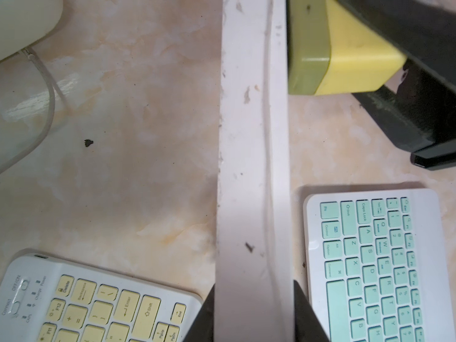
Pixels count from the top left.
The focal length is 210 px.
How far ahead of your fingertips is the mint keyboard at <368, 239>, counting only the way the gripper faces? 8.9 cm.
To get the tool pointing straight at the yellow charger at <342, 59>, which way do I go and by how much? Right by 3.3 cm; up by 9.0 cm.
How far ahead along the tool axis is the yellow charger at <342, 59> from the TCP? 2.6 cm.
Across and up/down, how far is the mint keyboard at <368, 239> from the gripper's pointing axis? Right by 11.1 cm; down by 5.1 cm.
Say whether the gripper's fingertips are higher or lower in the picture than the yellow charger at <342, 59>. Lower.
